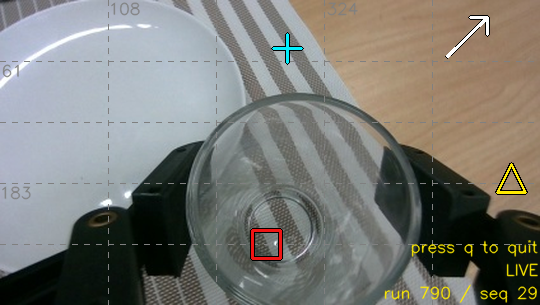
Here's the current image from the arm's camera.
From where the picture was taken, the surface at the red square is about seventeen centimetres away.
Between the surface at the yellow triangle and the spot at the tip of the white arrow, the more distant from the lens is the spot at the tip of the white arrow.
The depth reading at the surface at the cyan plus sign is twenty-three centimetres.
